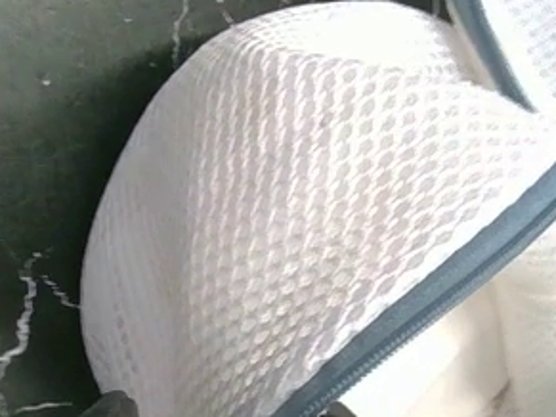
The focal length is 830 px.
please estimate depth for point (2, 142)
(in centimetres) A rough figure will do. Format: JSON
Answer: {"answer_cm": 22}
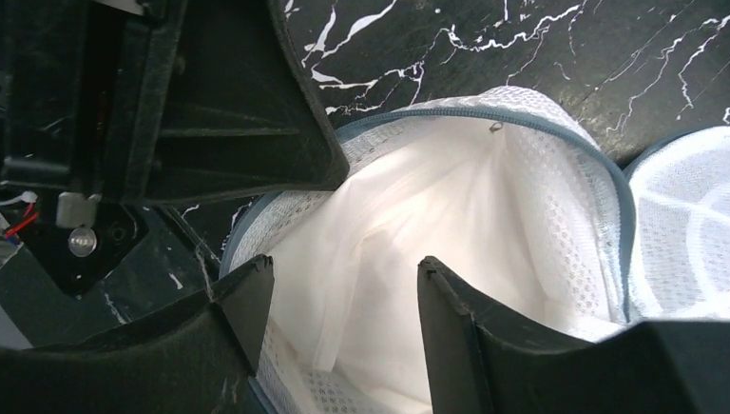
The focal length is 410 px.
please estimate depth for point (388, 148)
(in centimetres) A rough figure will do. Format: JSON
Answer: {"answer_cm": 17}
